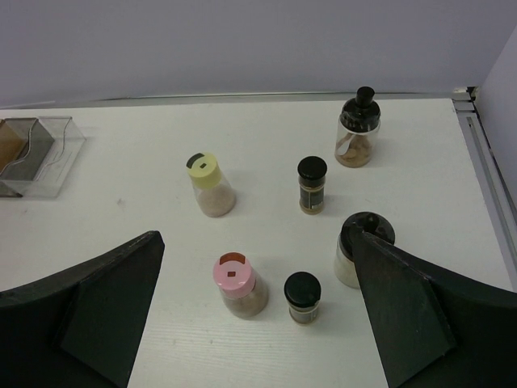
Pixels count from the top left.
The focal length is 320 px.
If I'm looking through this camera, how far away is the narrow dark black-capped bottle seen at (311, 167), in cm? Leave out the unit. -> 44.2
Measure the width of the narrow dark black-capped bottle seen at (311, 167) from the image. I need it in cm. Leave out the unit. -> 3.4
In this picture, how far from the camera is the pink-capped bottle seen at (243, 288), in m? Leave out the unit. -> 0.366
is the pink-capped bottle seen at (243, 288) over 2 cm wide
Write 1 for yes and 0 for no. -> 1
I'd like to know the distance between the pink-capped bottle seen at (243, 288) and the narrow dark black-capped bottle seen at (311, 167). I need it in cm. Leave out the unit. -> 18.7
